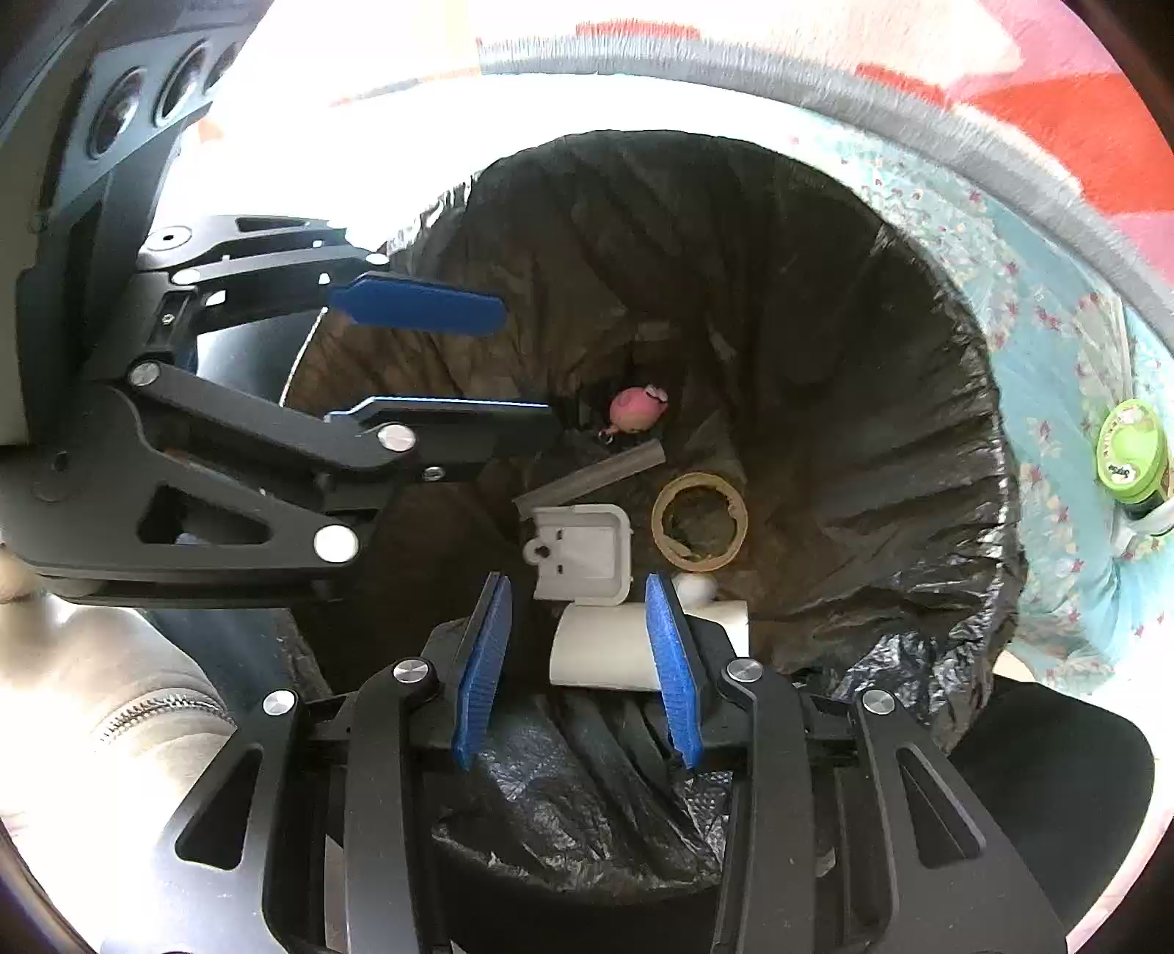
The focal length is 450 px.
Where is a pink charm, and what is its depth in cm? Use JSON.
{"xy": [637, 408], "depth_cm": 26.0}
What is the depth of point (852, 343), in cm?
11.8
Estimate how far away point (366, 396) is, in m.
0.17
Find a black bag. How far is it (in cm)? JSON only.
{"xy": [918, 368], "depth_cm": 9.3}
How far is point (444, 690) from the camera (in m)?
0.07
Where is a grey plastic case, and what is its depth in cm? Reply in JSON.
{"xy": [584, 552], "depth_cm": 25.6}
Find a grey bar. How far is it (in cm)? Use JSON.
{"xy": [595, 478], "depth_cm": 26.4}
